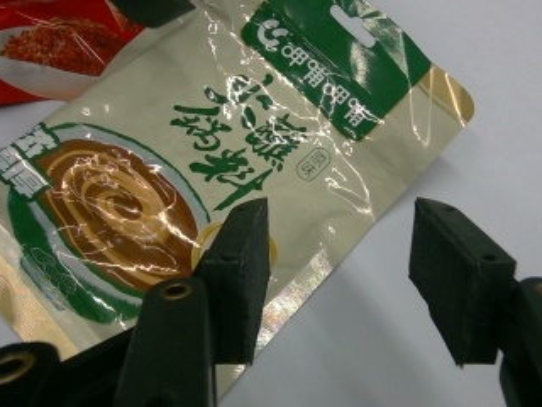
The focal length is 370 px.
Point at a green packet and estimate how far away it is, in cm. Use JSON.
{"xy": [285, 104], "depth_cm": 15.5}
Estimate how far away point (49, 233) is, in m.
0.114
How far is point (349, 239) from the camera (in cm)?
14.6
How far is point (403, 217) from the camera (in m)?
0.156
